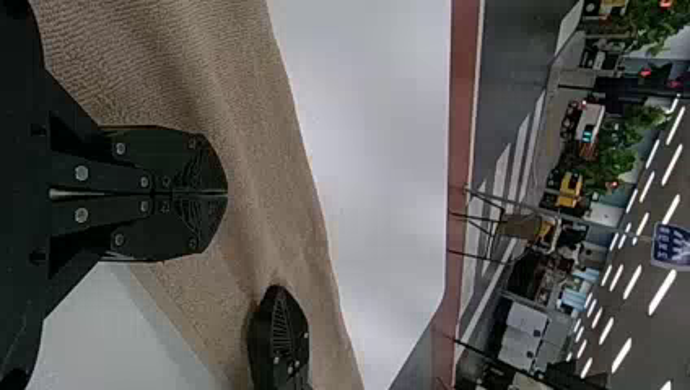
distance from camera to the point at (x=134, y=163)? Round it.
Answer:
6in.
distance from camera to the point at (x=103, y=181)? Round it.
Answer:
5in.
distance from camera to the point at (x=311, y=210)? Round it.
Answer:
13in.
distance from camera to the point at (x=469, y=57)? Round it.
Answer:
110in.
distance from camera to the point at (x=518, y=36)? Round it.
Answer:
144in.
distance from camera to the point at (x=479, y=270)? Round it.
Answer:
196in.
